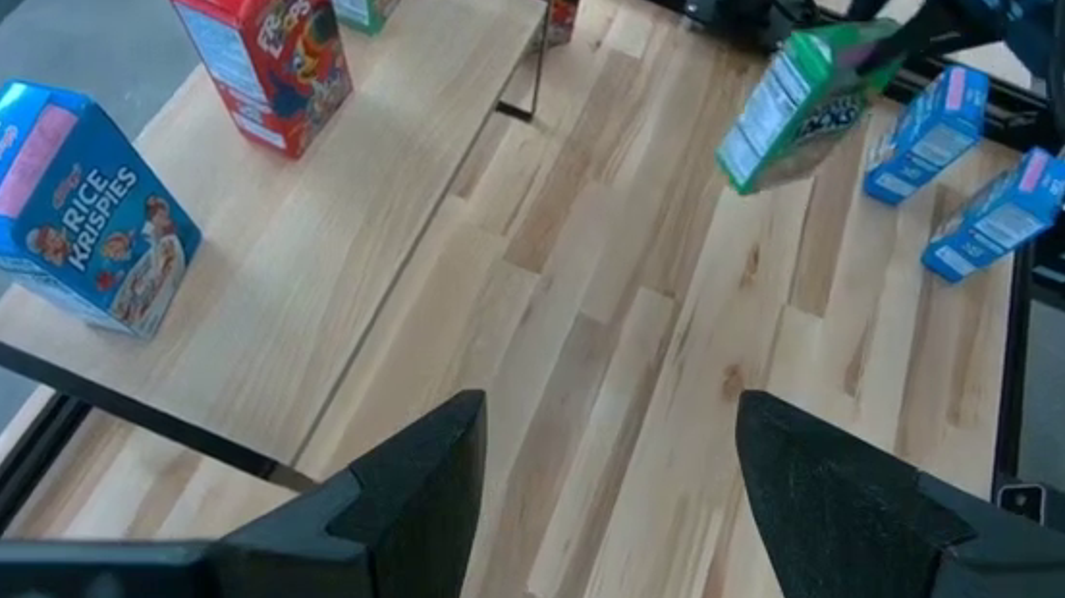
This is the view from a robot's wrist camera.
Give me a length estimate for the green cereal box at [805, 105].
5.2 in.
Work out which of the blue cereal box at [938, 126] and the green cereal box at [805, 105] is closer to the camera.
The green cereal box.
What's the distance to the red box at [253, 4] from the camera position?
12.3 in.
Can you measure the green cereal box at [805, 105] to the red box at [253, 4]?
12.7 in.
